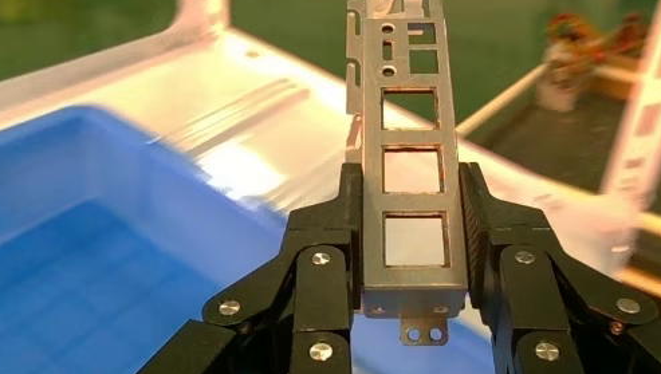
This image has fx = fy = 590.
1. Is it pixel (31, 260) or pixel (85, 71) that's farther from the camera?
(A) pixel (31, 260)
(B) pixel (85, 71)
(B) pixel (85, 71)
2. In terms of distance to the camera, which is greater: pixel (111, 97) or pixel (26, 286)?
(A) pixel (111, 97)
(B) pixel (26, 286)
(A) pixel (111, 97)
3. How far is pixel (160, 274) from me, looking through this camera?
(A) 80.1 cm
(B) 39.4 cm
(B) 39.4 cm
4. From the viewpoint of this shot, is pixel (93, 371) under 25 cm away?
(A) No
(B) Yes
(A) No
